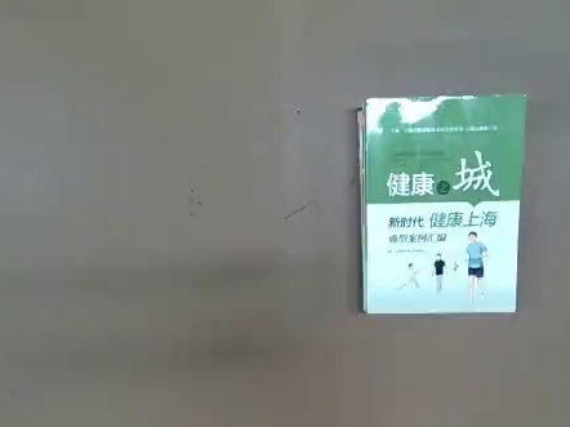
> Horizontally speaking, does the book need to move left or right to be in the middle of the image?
Left.
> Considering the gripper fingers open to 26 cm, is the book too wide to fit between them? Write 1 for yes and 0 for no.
0
